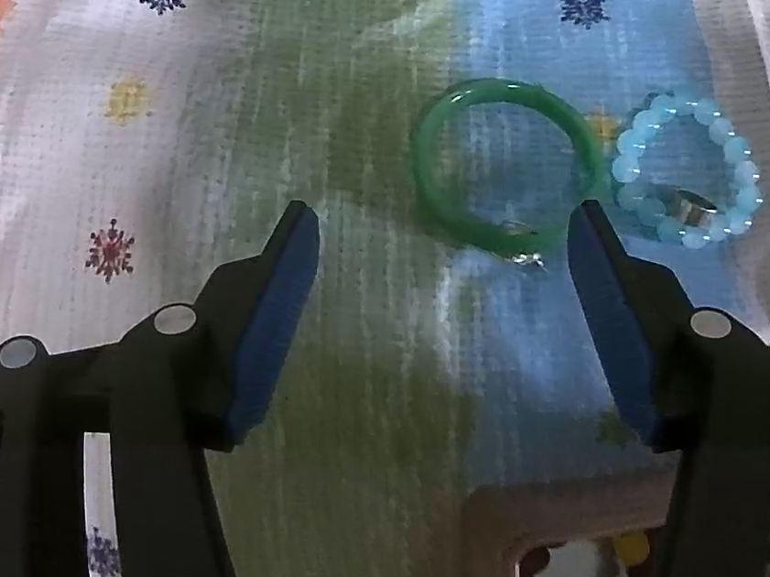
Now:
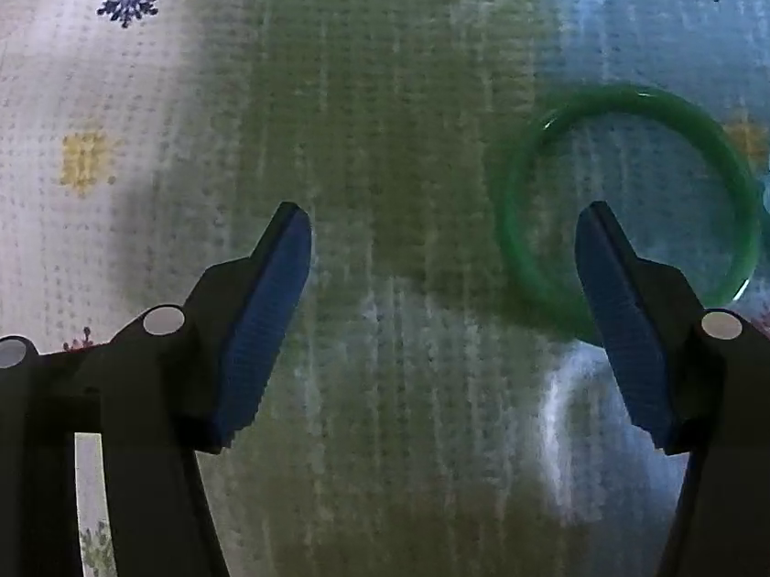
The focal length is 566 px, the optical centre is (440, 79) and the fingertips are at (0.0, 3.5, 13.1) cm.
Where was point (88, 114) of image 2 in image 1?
[133, 69]
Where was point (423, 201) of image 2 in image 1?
[364, 146]
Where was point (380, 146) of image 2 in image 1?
[337, 108]
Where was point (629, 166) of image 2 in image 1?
[510, 138]
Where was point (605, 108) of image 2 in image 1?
[497, 98]
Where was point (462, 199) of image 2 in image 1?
[391, 146]
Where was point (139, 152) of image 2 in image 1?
[170, 96]
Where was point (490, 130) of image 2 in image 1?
[414, 105]
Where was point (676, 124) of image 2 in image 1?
[549, 113]
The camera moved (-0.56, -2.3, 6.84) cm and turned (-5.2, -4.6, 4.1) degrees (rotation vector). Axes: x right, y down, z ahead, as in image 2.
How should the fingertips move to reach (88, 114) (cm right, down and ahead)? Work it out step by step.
Same point in image 1: (133, 69)
Lens distortion: too large to triangulate
Depth: about 14.0 cm
Right of the camera: about -10.2 cm
Down from the camera: about 1.0 cm
From the fingertips = (right, down, depth) - fingertips = (-10.2, 1.0, 14.0) - (0.0, 3.5, 13.1) = (-10.2, -2.5, 0.9) cm
Between the fingers? no
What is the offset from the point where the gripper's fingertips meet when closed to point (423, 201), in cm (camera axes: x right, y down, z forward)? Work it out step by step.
Same point in image 1: (364, 146)
Lens distortion: small
With the camera's turn undone = (364, 146) rotated by (5.2, 4.6, -4.1) degrees = (413, 98)
Disparity in y = 98 - 201 = -103 px
Pixels from centre = 98 - 79 = 19 px
Depth = (focal length * move down - pixels from centre * move ahead) / disparity = (566 * (-2.3) - 19 * 6.84) / (-103) = (-1301.8 - 129.96) / (-103) = -1431.76 / (-103) = 13.9 cm
Right of the camera = (x - centre x) * depth / focal length = (423 - 440) * 13.9 / 566 = -0.4 cm
Down from the camera = (y - centre y) * depth / focal length = (201 - 79) * 13.9 / 566 = 3.0 cm
From the fingertips = (right, down, depth) - fingertips = (-0.4, 3.0, 13.9) - (0.0, 3.5, 13.1) = (-0.4, -0.5, 0.8) cm
Between the fingers? maybe
